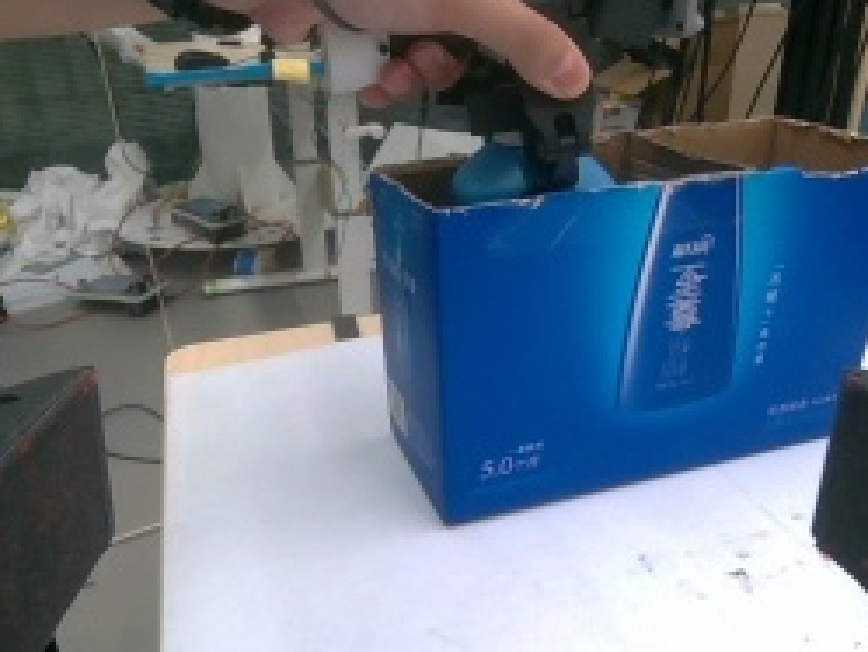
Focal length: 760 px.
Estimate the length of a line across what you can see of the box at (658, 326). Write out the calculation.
Actual size ≈ 21.7 cm
Endpoints: (631, 133), (679, 468)
Size in pixels = √((679 − 631)² + (468 − 133)²) = 338 px
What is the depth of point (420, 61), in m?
0.30
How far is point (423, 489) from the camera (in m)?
0.47
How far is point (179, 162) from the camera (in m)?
3.48
